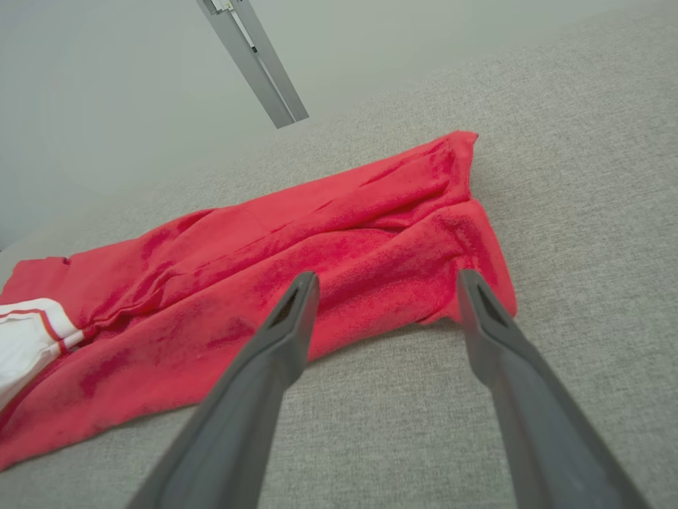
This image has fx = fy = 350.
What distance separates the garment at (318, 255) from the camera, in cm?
Approx. 18.2cm.
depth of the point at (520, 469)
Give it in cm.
Approx. 6.0cm.
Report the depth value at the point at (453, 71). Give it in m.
Approx. 0.333m.
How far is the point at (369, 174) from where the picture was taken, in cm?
Approx. 21.9cm.
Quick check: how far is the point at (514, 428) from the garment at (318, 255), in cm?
Approx. 13.0cm.
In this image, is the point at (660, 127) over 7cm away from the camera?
Yes.
